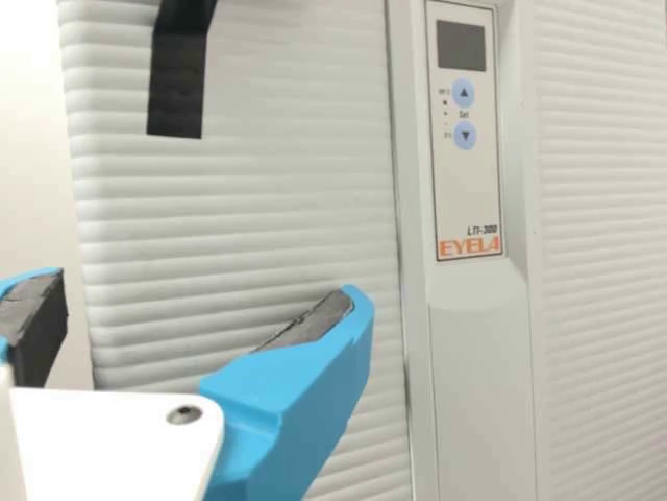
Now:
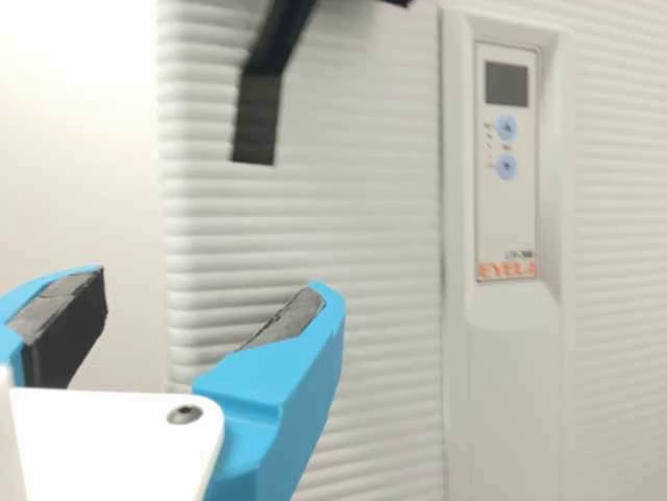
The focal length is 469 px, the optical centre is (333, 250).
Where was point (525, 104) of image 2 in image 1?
[483, 68]
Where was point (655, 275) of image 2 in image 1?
[626, 245]
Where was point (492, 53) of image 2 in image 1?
[444, 12]
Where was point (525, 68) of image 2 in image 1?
[481, 28]
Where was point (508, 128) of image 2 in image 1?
[464, 94]
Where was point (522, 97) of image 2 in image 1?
[479, 60]
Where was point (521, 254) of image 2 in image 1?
[484, 229]
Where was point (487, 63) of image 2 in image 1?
[438, 22]
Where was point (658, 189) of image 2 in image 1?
[626, 153]
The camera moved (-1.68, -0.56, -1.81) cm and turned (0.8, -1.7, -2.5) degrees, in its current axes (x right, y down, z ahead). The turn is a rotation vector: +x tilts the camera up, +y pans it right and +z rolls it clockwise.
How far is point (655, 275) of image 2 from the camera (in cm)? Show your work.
Same point in image 1: (626, 245)
Lens distortion: small
With the camera's turn undone = (626, 245) rotated by (-0.8, 1.7, 2.5) degrees = (646, 265)
Shift in y = 265 − 275 = -10 px
Pixels from centre = 265 − 250 = 15 px
Depth = (focal length × move down − pixels from centre × move ahead) ÷ shift = (469 × (-0.56) − 15 × (-1.81)) ÷ (-10) = (-262.64 − (-27.15)) ÷ (-10) = -235.49 ÷ (-10) = 23.5 cm
